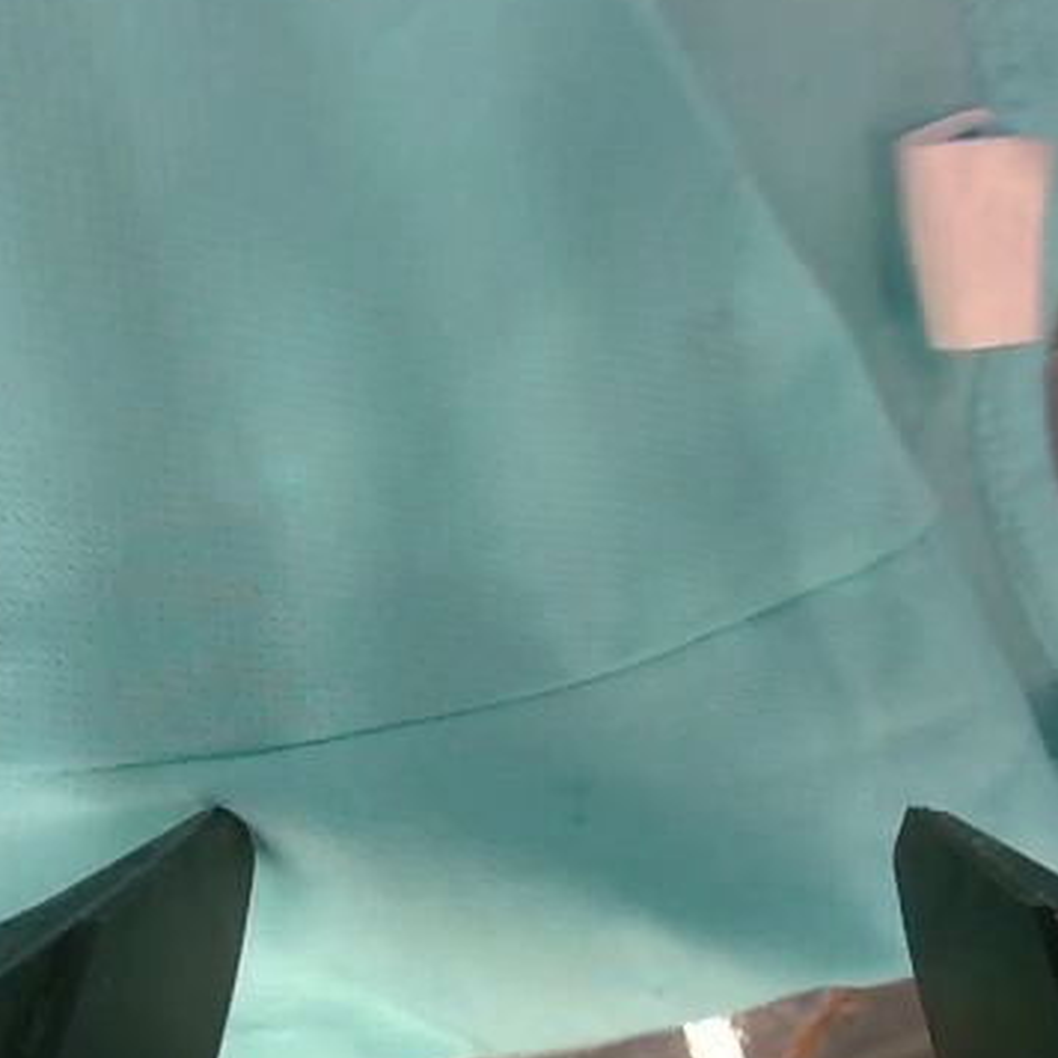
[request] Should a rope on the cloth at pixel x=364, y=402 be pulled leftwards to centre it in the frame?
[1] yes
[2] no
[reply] [2]
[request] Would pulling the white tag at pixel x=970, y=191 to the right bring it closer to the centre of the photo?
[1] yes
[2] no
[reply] [2]
